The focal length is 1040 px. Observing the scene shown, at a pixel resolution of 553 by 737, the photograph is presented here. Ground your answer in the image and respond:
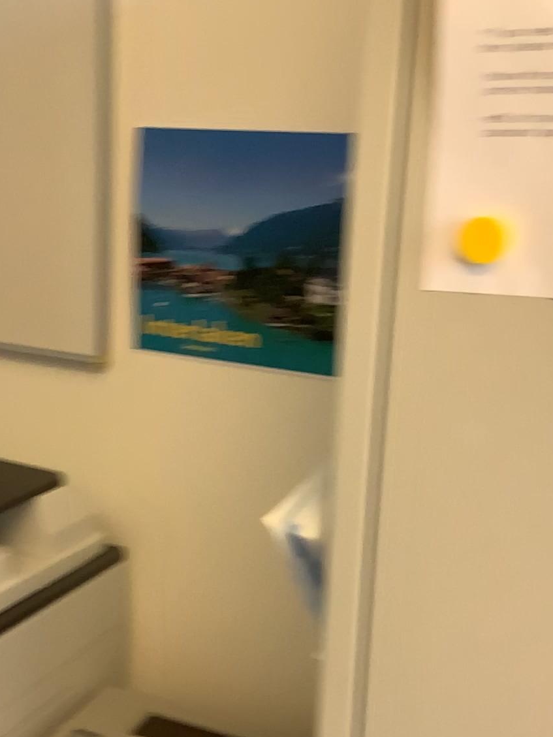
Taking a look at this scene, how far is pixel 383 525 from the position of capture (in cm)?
74

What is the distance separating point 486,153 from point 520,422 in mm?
173

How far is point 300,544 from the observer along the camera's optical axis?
99cm

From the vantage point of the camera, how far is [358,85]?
72cm

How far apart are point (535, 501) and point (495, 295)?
14 cm

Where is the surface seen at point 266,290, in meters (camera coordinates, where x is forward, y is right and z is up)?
(1.32, -0.01, 0.10)

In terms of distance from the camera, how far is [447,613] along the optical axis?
0.73 meters

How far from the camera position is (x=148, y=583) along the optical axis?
4.80ft

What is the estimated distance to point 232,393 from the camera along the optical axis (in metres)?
1.36

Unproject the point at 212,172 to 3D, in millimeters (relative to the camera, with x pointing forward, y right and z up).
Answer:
(1313, -81, 245)

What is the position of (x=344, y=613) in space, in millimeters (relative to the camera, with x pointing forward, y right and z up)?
(764, 50, -180)

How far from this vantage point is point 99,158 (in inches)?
53.9

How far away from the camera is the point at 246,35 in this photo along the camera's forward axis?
1276 mm

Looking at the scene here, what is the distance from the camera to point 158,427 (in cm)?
142

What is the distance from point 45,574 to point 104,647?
190 mm
